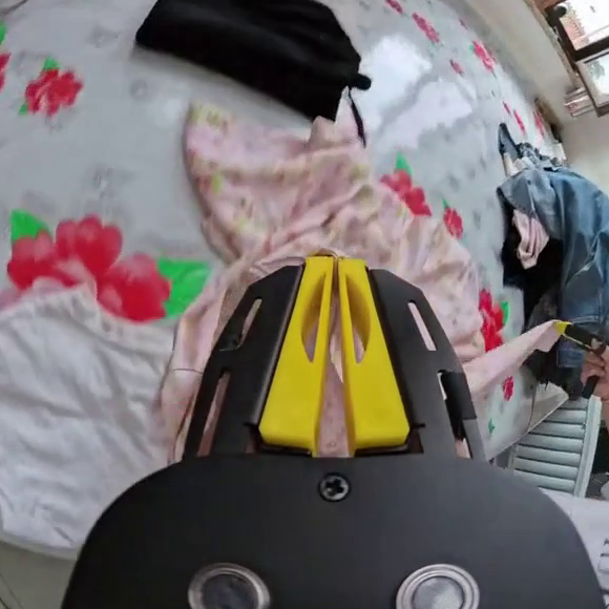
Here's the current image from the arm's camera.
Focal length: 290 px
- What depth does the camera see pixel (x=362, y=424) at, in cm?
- It's about 6.7 centimeters away.
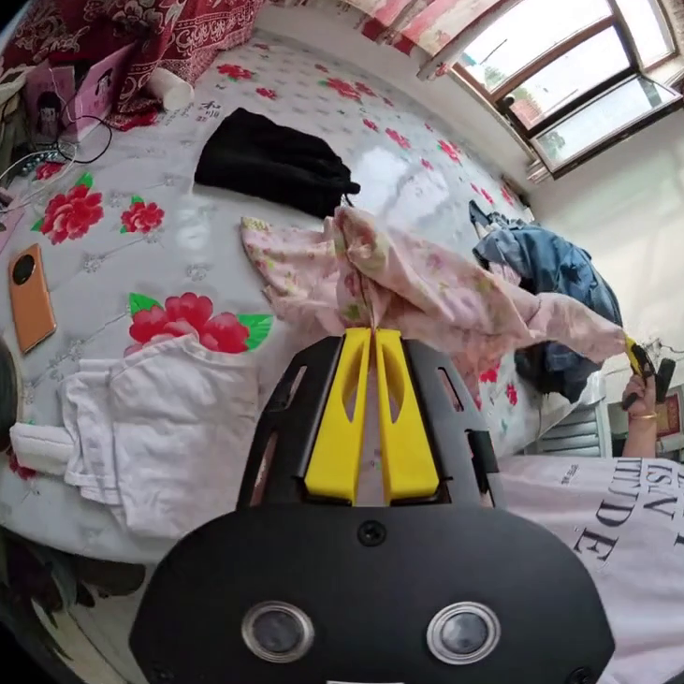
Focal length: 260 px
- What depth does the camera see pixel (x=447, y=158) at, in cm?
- It's about 126.0 centimeters away.
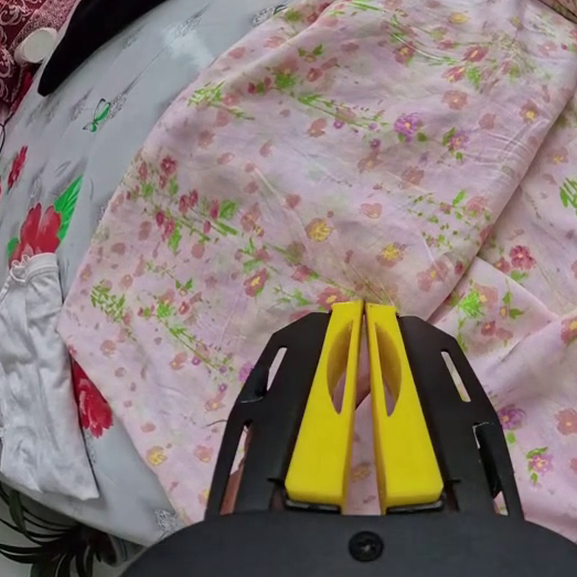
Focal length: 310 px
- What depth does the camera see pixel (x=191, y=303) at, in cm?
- It's about 23.6 centimeters away.
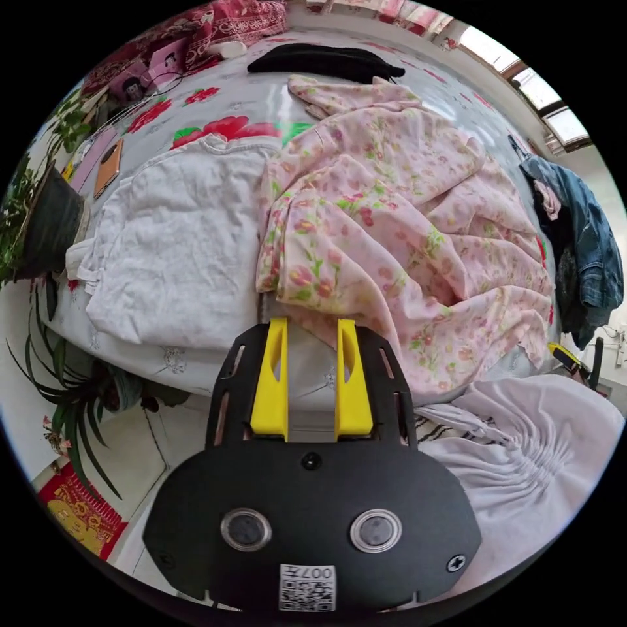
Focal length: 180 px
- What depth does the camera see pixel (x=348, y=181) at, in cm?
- It's about 18.5 centimeters away.
